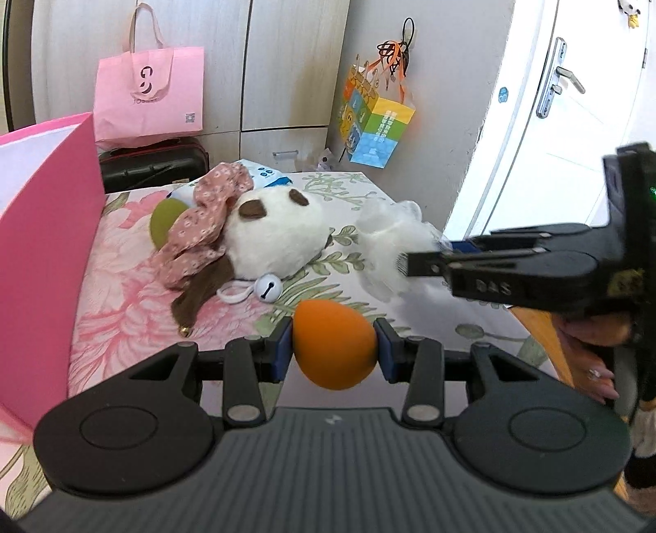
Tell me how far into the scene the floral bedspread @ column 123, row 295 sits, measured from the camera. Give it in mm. I'd say 198mm.
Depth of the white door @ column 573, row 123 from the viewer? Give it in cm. The camera is 60.4cm from the white door @ column 573, row 123.
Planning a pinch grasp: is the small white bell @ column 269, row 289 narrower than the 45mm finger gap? yes
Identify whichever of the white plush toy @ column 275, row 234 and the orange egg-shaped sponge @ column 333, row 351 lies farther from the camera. The white plush toy, it's more distant.
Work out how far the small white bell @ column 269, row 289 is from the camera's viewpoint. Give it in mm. 217mm from the camera.
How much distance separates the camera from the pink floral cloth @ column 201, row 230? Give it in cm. Depth: 19.3cm.
